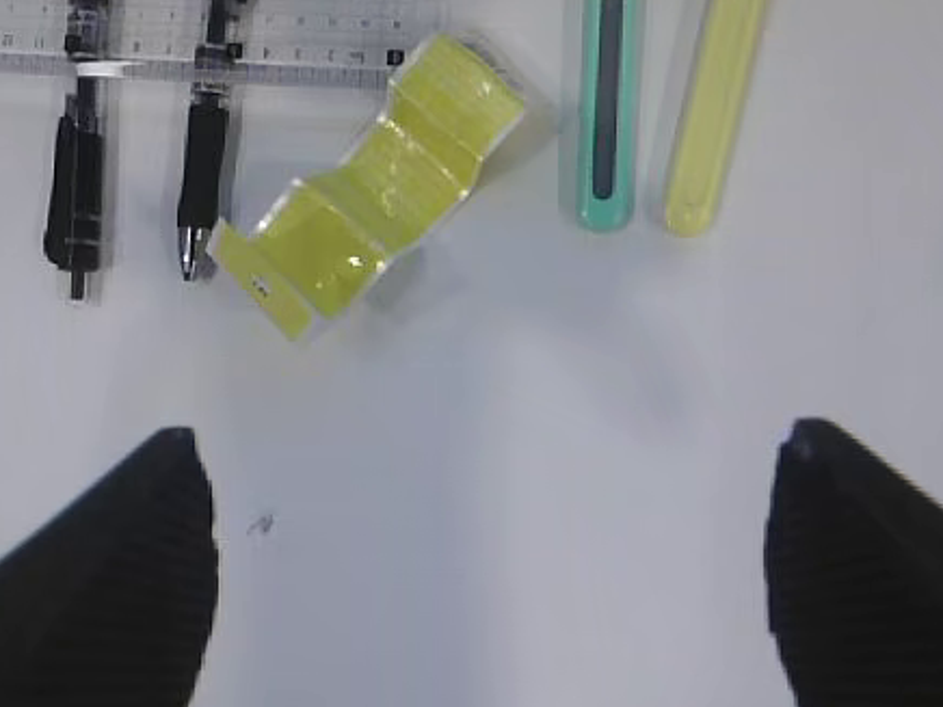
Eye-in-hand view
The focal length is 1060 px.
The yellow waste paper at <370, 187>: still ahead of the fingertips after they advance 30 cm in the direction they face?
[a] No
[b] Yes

a

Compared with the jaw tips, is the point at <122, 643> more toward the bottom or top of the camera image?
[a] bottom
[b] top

a

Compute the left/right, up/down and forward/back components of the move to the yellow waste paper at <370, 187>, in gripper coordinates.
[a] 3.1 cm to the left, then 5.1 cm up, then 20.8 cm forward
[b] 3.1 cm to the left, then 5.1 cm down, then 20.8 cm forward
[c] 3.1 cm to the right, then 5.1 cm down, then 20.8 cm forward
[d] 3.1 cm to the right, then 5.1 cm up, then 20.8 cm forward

b

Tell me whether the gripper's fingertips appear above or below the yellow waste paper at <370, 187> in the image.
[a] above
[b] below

b

